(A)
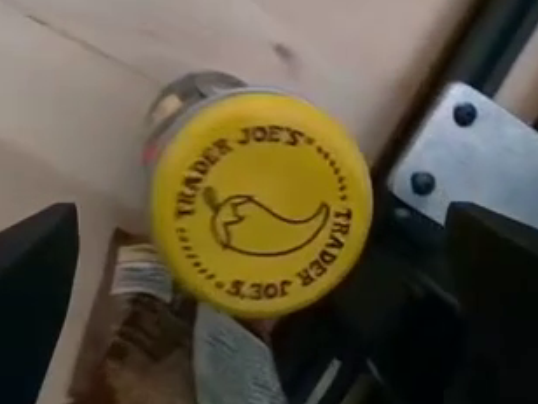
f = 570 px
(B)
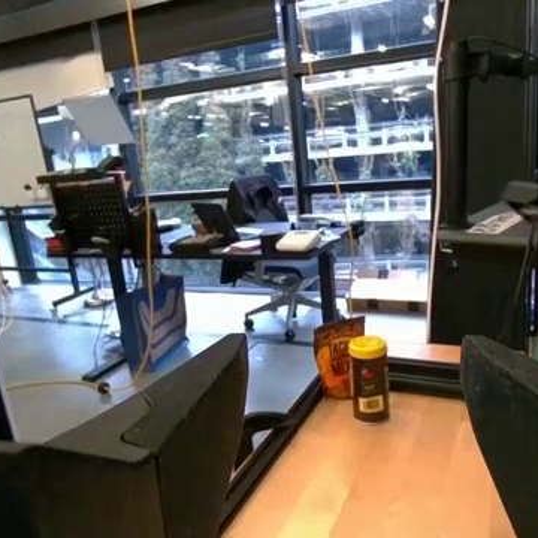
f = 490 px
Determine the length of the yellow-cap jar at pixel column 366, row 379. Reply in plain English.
11.5 centimeters end to end.
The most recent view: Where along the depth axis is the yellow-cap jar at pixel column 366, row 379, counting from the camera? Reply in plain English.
It's 62.4 centimeters away.
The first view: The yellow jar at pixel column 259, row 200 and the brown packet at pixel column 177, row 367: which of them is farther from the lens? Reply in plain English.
The brown packet, by depth.
